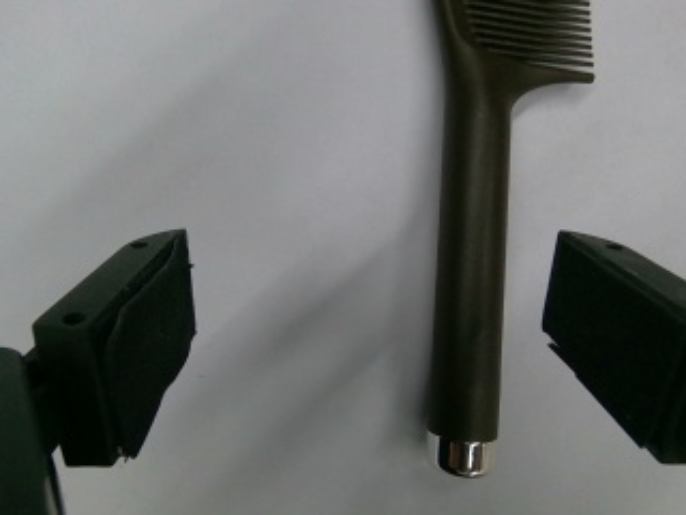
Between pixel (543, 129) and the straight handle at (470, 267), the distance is 2.1 inches.
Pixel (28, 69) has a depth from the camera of 5.3 inches.
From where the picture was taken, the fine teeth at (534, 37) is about 5.4 inches away.
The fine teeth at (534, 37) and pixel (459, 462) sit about 4.8 inches from each other.
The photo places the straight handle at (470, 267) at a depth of 5.0 inches.
